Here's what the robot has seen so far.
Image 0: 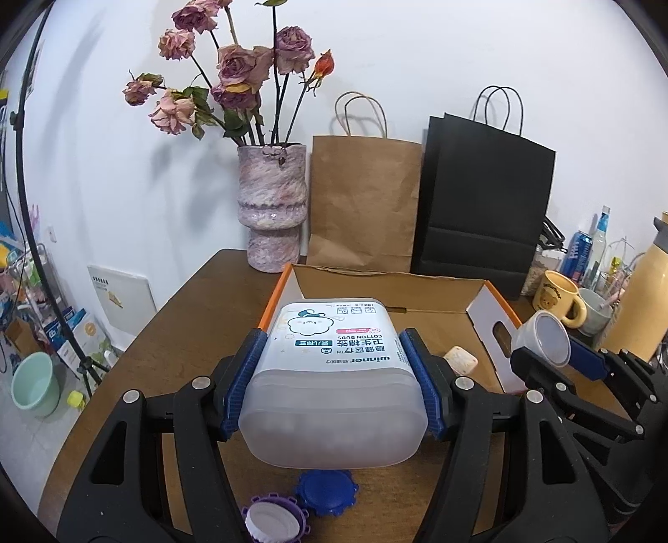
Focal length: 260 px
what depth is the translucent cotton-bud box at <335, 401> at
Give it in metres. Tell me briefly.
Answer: Roughly 0.071 m.
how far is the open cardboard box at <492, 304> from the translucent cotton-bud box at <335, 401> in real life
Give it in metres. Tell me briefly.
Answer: I get 0.363 m.
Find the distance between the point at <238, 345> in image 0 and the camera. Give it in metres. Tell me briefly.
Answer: About 0.313 m.
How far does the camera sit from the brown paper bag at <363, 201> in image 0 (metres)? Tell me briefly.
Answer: It's about 0.449 m away.
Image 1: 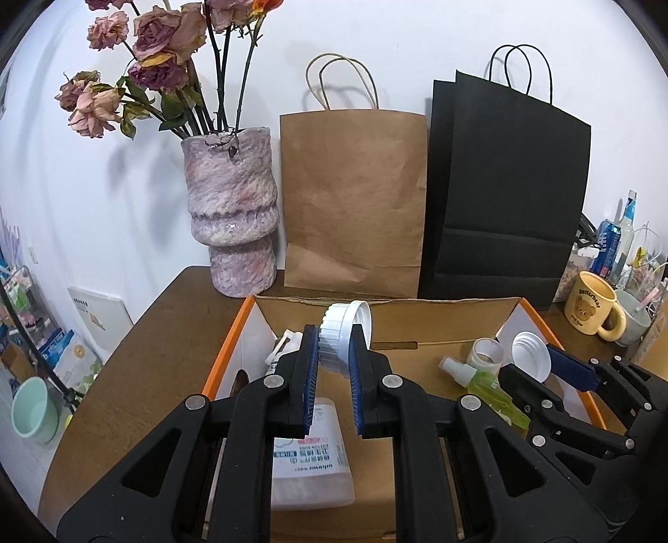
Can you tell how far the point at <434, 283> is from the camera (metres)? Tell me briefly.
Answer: It's about 0.326 m away.
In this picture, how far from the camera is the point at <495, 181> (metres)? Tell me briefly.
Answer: 0.257 m.
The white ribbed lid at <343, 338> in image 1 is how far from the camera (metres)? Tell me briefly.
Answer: That's 0.109 m.
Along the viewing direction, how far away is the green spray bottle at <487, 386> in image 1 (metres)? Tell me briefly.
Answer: It's 0.195 m away.
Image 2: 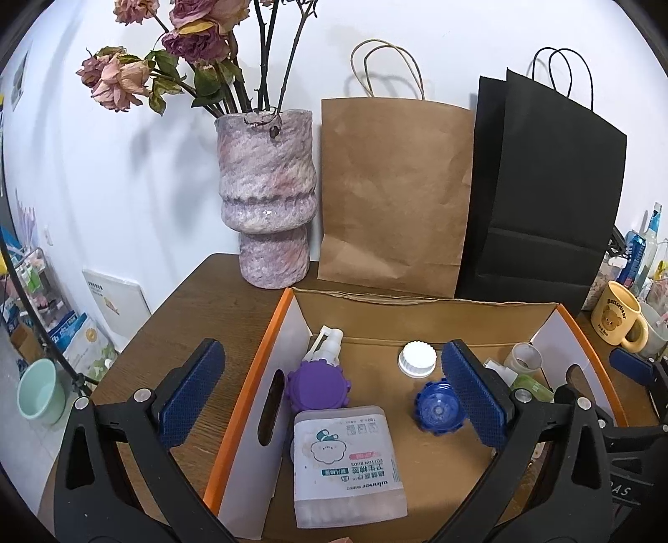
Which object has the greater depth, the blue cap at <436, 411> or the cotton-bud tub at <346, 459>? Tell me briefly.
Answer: My answer is the blue cap.
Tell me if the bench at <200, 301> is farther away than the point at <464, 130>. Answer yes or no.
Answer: Yes
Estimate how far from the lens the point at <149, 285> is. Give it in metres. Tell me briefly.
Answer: Approximately 0.578 m.
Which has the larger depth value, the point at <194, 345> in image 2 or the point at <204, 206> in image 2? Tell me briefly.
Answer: The point at <204, 206> in image 2 lies farther out.
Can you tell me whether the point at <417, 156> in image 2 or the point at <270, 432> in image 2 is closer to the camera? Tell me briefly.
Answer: Should be the point at <270, 432> in image 2.
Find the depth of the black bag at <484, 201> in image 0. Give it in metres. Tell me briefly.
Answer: 0.379 m.
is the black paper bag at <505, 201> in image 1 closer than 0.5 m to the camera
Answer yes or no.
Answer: Yes
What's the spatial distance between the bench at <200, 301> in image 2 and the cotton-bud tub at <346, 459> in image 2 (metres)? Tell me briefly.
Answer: Estimated: 0.293 m.
